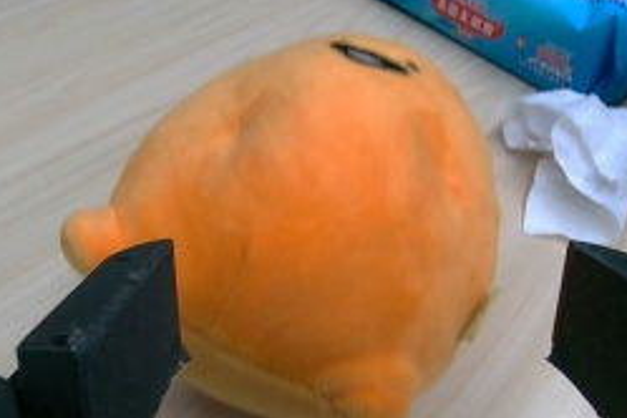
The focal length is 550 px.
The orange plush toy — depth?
5.3 inches
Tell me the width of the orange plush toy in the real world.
4.9 inches
